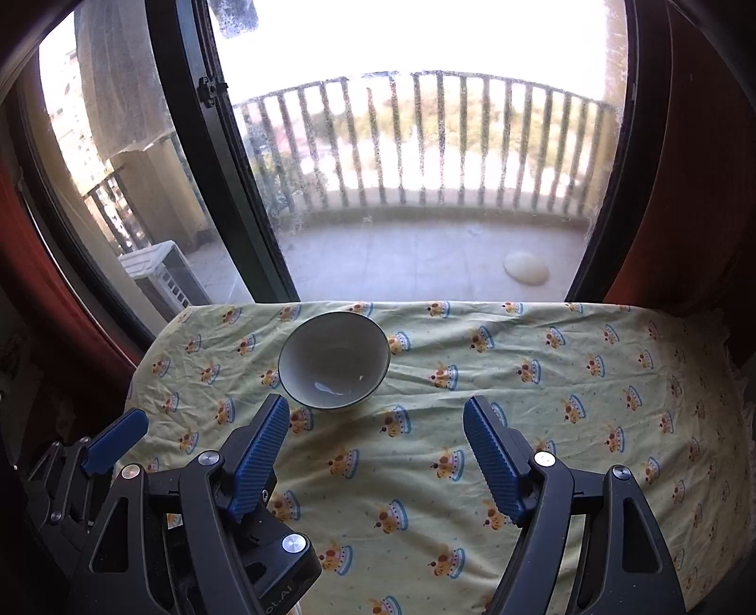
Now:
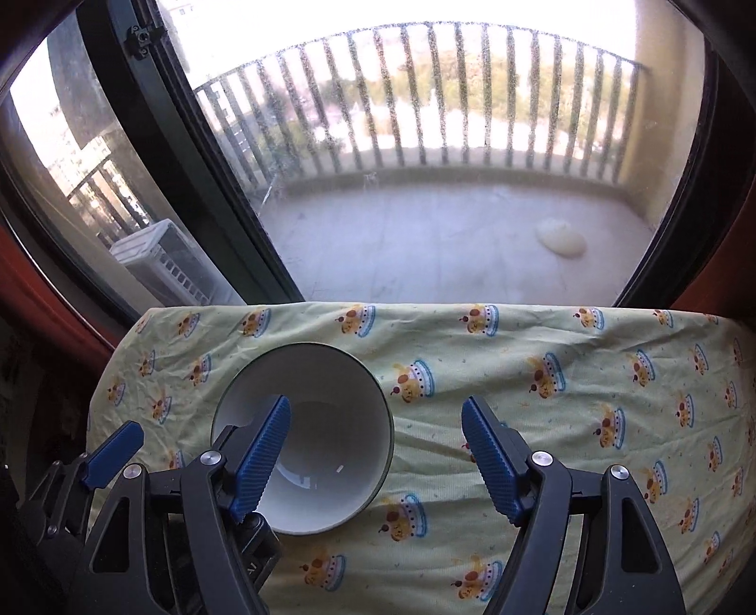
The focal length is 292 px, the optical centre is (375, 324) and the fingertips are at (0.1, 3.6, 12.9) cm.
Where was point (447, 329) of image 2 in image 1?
[418, 314]
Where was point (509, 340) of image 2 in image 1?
[456, 320]
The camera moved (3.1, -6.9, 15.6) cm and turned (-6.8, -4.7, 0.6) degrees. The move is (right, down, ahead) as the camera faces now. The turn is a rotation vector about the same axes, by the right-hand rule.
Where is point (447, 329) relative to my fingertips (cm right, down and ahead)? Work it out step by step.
Same point in image 1: (418, 314)
Lens distortion: small
Without the rotation = (418, 314) rotated by (6.8, 4.7, -0.6) degrees = (443, 278)
Parallax in y = 278 − 329 = -51 px
Pixels from centre = 278 − 324 = -46 px
Depth = (focal length × move down − pixels from centre × move ahead) / parallax = (292 × (-6.9) − (-46) × 15.6) / (-51) = (-2014.8 − (-717.6)) / (-51) = -1297.2 / (-51) = 25.4 cm
Right of the camera = (x − centre x) × depth / focal length = (447 − 375) × 25.4 / 292 = 6.3 cm
Down from the camera = (y − centre y) × depth / focal length = (329 − 324) × 25.4 / 292 = 0.4 cm
Offset = (right, down, depth) − fingertips = (6.3, 0.4, 25.4) − (0.1, 3.6, 12.9) = (6.2, -3.2, 12.5) cm
Between the fingers? no
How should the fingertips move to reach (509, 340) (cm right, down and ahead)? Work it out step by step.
Same point in image 1: (456, 320)
Lens distortion: small
Without the rotation = (456, 320) rotated by (6.8, 4.7, -0.6) degrees = (483, 284)
Parallax in y = 284 − 340 = -56 px
Pixels from centre = 284 − 324 = -40 px
Depth = (focal length × move down − pixels from centre × move ahead) / parallax = (292 × (-6.9) − (-40) × 15.6) / (-56) = (-2014.8 − (-624)) / (-56) = -1390.8 / (-56) = 24.8 cm
Right of the camera ≈ 12.3 cm
Down from the camera ≈ 1.5 cm
Offset = (right, down, depth) − fingertips = (12.3, 1.5, 24.8) − (0.1, 3.6, 12.9) = (12.2, -2.1, 11.9) cm
Between the fingers? no
